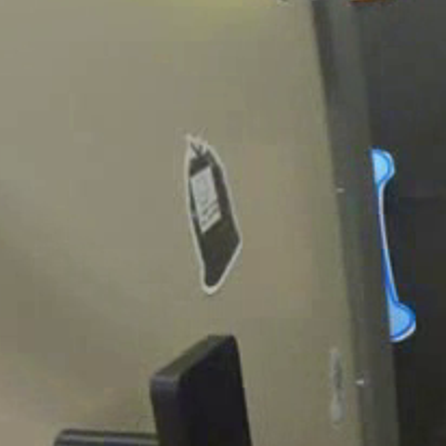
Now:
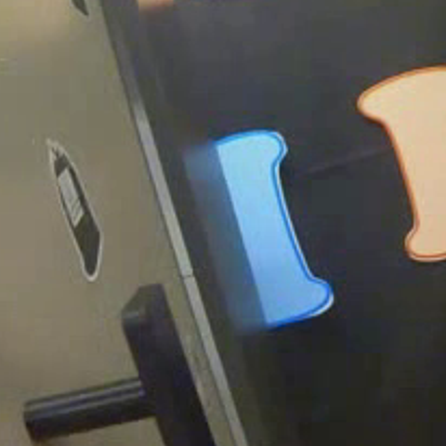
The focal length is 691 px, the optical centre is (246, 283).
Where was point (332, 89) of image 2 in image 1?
[444, 119]
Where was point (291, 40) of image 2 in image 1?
[411, 63]
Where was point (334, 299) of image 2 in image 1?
[415, 329]
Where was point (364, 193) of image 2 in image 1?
out of view
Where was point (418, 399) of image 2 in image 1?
out of view
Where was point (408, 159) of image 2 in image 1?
out of view
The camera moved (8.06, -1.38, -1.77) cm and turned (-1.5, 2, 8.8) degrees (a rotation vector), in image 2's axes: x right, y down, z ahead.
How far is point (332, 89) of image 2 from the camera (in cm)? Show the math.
In image 1: (444, 119)
Lens distortion: too large to triangulate
Estimated depth: about 91.7 cm
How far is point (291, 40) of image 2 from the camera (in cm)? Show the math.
In image 1: (411, 63)
Lens distortion: too large to triangulate
Estimated depth: about 90.5 cm
